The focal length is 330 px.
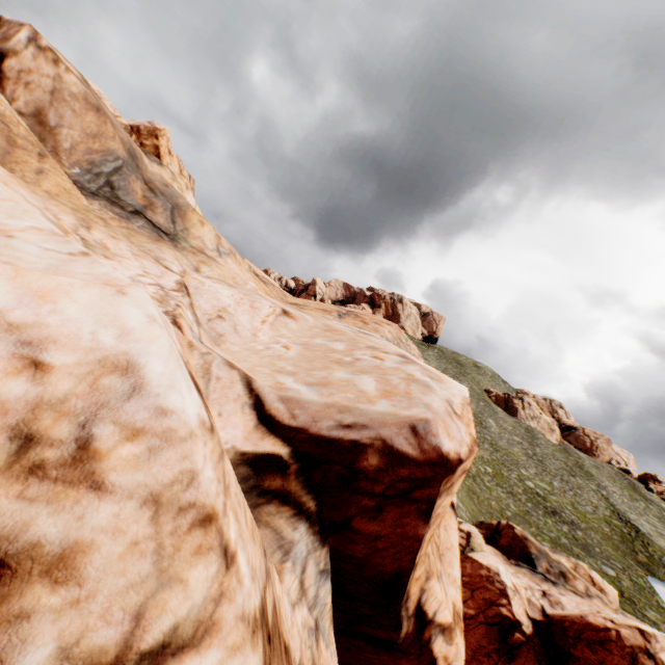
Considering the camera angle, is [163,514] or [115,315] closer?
[163,514]

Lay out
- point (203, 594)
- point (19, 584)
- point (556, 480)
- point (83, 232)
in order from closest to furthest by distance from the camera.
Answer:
1. point (19, 584)
2. point (203, 594)
3. point (83, 232)
4. point (556, 480)

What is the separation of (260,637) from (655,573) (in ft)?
165

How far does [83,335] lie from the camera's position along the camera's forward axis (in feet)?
9.61

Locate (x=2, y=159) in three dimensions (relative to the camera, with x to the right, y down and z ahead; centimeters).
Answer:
(-770, -404, 776)

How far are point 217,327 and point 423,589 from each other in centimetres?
764

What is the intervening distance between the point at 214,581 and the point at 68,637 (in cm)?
102

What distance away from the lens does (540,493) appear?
4350cm

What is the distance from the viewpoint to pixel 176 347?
3.85 m

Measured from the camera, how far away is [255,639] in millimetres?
3084

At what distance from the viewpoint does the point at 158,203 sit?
39.4ft

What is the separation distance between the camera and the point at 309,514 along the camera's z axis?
543 cm

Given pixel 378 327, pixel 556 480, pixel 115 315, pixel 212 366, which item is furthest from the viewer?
pixel 556 480

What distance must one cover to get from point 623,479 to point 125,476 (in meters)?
81.5

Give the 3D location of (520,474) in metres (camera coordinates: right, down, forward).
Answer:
(26.44, 20.00, 46.88)

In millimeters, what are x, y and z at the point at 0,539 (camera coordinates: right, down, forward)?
(-2196, 1371, 2199)

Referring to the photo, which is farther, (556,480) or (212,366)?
(556,480)

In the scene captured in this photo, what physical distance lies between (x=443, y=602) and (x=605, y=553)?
1626 inches

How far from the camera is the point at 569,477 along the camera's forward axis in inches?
2040

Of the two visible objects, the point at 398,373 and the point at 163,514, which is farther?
the point at 398,373

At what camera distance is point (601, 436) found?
225ft

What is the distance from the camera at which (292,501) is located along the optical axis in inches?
213

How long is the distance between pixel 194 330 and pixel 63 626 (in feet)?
16.8
